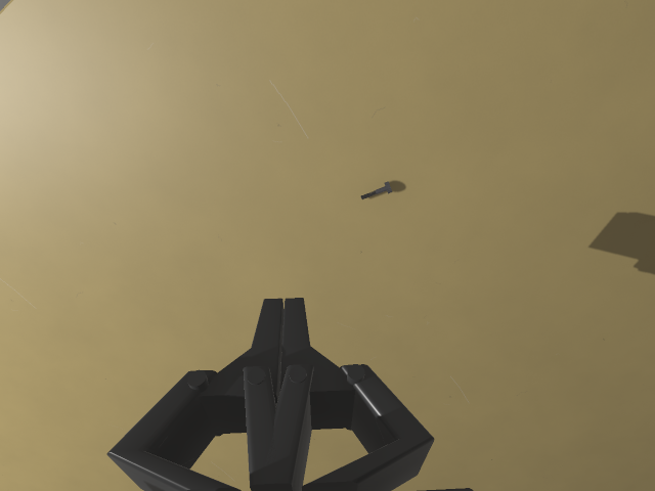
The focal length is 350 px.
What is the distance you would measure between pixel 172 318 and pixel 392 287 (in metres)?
0.174

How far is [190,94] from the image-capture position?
203 mm

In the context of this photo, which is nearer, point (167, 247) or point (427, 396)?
point (167, 247)

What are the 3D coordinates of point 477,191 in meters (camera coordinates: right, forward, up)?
(0.094, 0.220, 0.034)

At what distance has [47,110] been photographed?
0.693ft

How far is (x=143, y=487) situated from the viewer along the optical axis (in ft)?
0.294

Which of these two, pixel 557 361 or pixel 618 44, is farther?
pixel 557 361

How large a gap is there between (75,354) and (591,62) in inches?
16.53

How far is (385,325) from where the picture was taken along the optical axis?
0.271 meters

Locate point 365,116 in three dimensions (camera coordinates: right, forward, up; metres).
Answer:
(0.022, 0.203, 0.075)

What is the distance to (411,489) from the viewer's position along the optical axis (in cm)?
36.6

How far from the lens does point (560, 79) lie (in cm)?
19.0

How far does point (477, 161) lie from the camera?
212mm

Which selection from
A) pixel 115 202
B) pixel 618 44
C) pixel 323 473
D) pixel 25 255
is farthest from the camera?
pixel 323 473

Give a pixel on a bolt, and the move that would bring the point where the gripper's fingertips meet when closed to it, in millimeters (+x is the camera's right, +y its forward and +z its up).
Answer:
(378, 191), offset (46, 96, 59)

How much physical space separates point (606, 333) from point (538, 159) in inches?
6.08

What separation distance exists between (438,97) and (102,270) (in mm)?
259

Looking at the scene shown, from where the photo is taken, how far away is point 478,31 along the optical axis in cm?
18.2
